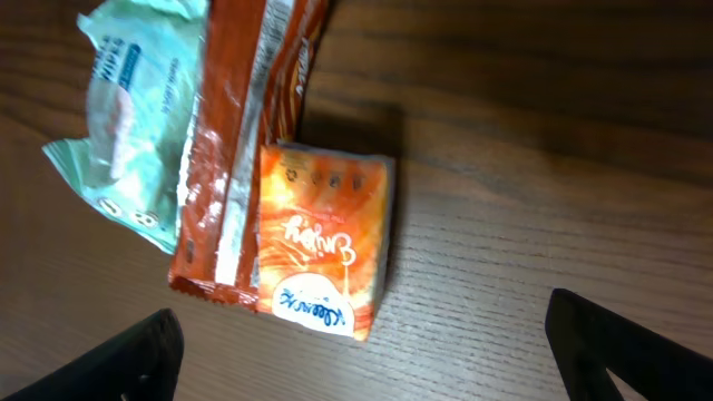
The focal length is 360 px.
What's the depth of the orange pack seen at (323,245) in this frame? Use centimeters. Close to 13.7 cm.
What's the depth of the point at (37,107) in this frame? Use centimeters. Close to 22.7 cm.
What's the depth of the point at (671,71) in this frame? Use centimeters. Close to 11.8 cm.
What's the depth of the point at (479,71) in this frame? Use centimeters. Close to 13.8 cm.
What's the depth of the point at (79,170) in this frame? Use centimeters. Close to 17.3 cm.
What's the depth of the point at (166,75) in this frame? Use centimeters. Close to 13.9 cm.
